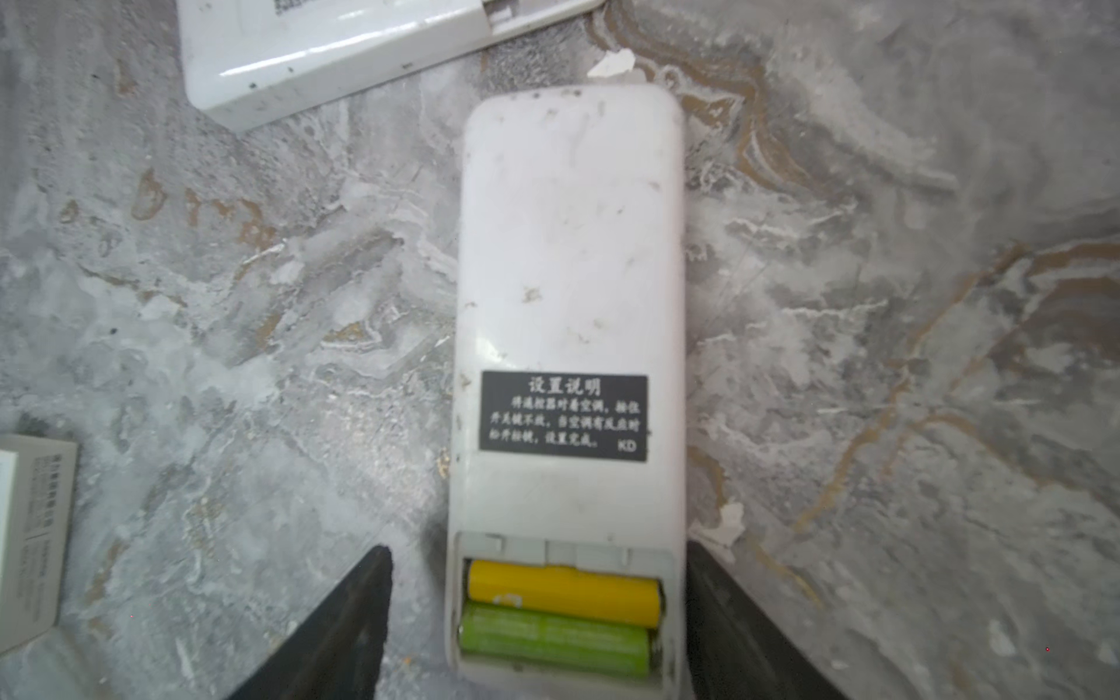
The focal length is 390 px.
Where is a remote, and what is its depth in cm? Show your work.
Pixel: (570, 243)
Opposite edges: (453, 391), (684, 391)
Apparent size = 684 - 453 = 231 px
Real size ~ 5.2 cm
Distance = focal length * real size / apparent size = 390 * 5.2 / 231 = 8.8 cm
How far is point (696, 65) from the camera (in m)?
0.105
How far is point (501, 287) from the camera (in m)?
0.093
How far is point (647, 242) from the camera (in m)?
0.087
